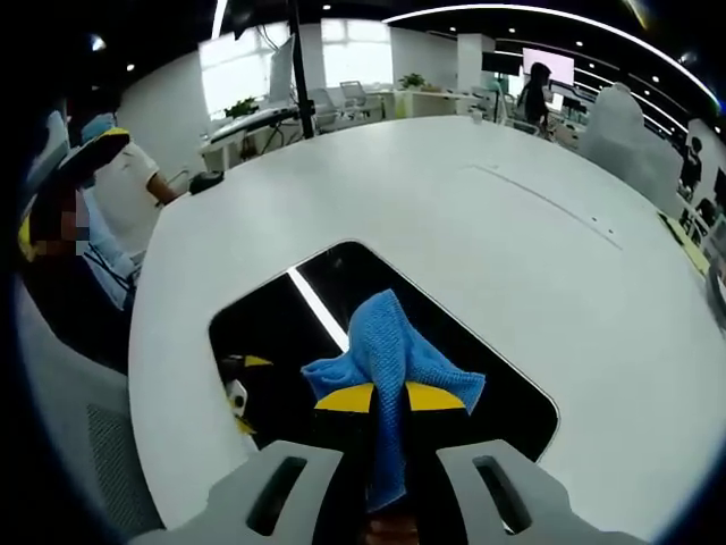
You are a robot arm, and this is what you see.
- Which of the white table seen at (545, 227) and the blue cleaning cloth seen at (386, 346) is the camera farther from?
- The white table.
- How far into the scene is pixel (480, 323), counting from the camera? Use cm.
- About 15.8 cm.
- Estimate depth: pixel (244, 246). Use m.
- About 0.243 m.
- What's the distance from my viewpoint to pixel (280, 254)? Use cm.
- About 22.6 cm.
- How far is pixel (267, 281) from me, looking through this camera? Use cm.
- About 19.7 cm.
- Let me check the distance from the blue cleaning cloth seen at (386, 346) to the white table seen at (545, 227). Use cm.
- About 25.1 cm.
